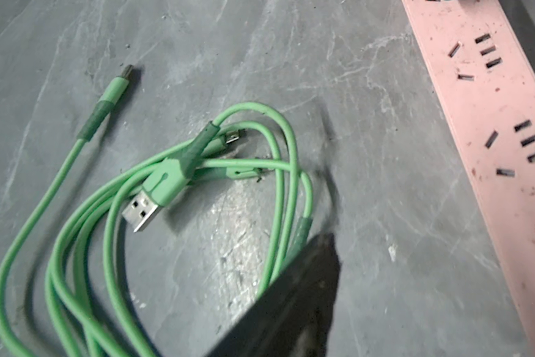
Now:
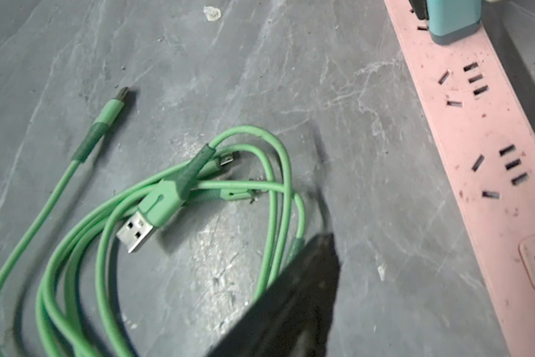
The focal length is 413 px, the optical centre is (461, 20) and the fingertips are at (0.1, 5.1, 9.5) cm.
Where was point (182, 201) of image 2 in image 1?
[187, 180]
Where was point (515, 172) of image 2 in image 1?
[532, 149]
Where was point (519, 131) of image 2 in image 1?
out of view
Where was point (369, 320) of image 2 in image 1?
[380, 302]
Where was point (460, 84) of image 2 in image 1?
[471, 56]
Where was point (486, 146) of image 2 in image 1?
[500, 122]
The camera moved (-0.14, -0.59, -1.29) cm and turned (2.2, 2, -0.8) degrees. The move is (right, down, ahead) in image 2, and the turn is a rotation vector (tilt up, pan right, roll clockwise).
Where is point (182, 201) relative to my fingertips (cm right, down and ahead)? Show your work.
Same point in image 1: (187, 180)
Lens distortion: small
Corrected for the turn = (187, 180) rotated by (-2.2, -2, 0.8) degrees = (159, 199)
Parallax in x = 159 - 182 = -23 px
Pixels from centre = 159 - 461 = -302 px
Depth = (focal length * move right - pixels from centre * move ahead) / parallax = (413 * (-0.14) - (-302) * (-1.29)) / (-23) = (-57.82 - 389.58) / (-23) = -447.4 / (-23) = 19.5 cm
Right of the camera: about -13.3 cm
Down from the camera: about 8.0 cm
Offset = (right, down, depth) - fingertips = (-13.3, 8.0, 19.5) - (0.1, 5.1, 9.5) = (-13.4, 2.9, 10.0) cm
Is that point where the fingertips would close? no
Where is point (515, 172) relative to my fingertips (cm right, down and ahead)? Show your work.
Same point in image 1: (532, 149)
Lens distortion: small
Corrected for the turn = (532, 149) rotated by (-2.2, -2, 0.8) degrees = (516, 167)
Parallax in y = 167 - 172 = -5 px, too small to triangulate
Depth by eye: about 18.0 cm
Right of the camera: about 2.3 cm
Down from the camera: about 6.2 cm
Offset = (right, down, depth) - fingertips = (2.3, 6.2, 18.0) - (0.1, 5.1, 9.5) = (2.2, 1.1, 8.5) cm
Is that point where the fingertips would close? no
